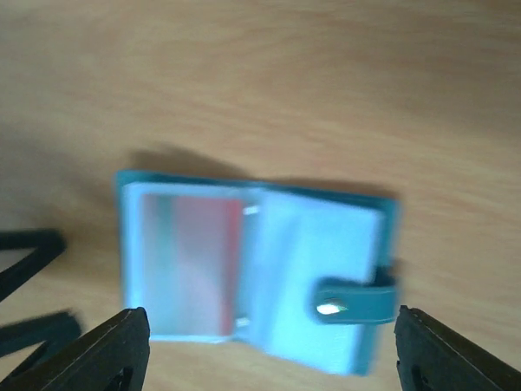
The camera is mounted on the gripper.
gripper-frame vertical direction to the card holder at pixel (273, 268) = down
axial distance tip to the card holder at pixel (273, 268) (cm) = 8.7
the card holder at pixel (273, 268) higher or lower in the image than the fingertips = higher
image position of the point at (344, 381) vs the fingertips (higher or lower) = lower
